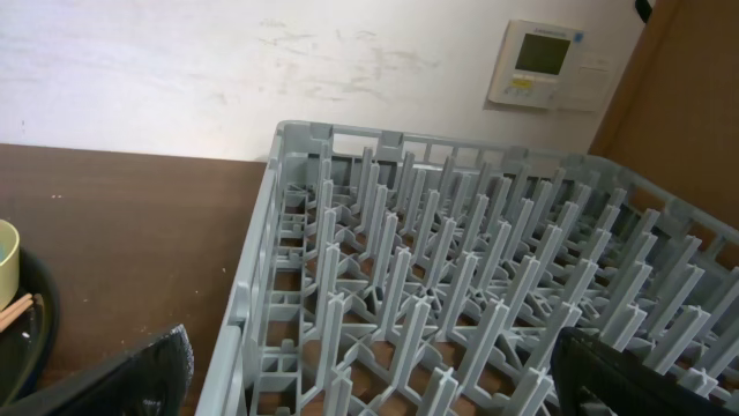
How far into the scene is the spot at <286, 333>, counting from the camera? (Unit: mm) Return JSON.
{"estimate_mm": 303}
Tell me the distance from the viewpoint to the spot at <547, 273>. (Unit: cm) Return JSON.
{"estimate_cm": 42.8}
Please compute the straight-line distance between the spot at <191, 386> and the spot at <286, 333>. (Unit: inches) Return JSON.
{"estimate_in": 3.0}
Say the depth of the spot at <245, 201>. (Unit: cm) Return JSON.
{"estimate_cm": 49.0}
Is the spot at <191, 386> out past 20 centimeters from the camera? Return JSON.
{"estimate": true}
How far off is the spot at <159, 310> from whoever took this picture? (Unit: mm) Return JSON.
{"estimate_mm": 313}
